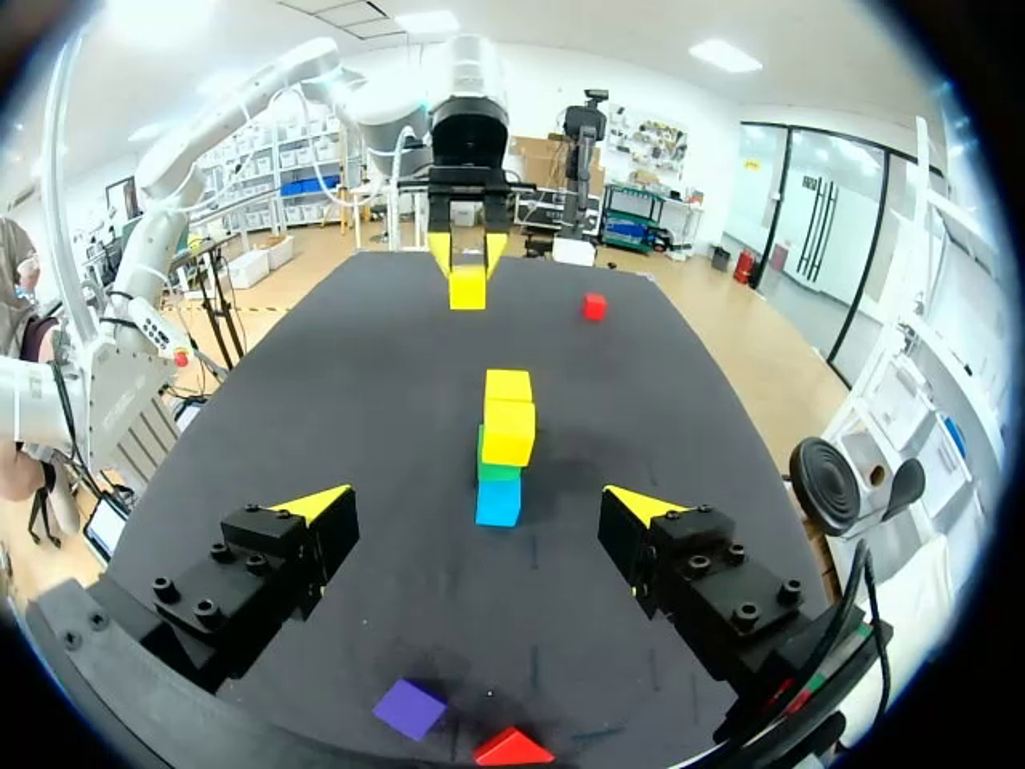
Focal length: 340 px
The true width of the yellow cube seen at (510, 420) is 30 mm.
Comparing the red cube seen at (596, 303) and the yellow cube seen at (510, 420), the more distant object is the red cube.
